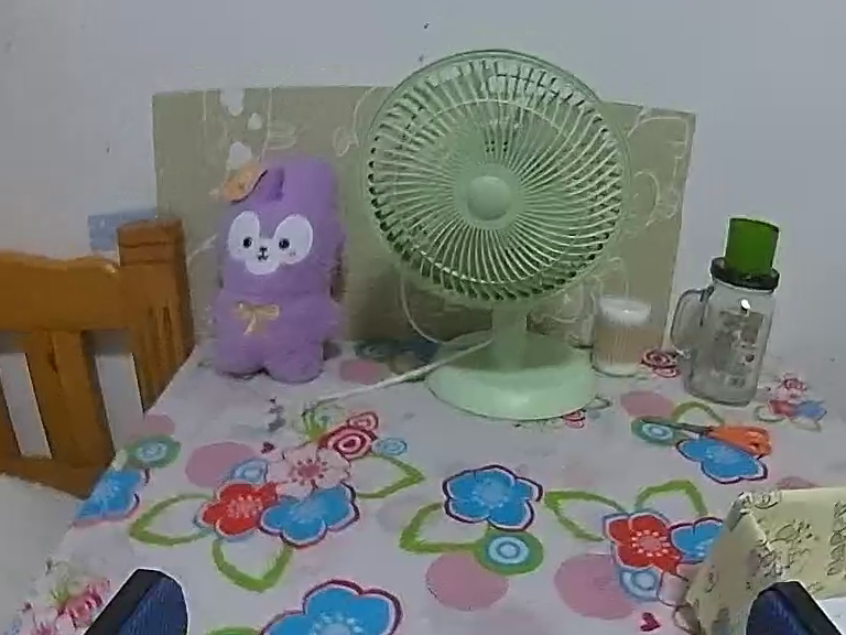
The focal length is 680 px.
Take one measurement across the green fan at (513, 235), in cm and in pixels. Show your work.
Physical size ~ 19.0 cm
Edge pixels: (372, 213), (604, 250)
Size in pixels = sqrt((604 - 372)**2 + (250 - 213)**2) = 235 px
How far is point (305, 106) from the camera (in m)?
0.654
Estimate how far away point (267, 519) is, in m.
0.470
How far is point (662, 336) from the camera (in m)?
0.784
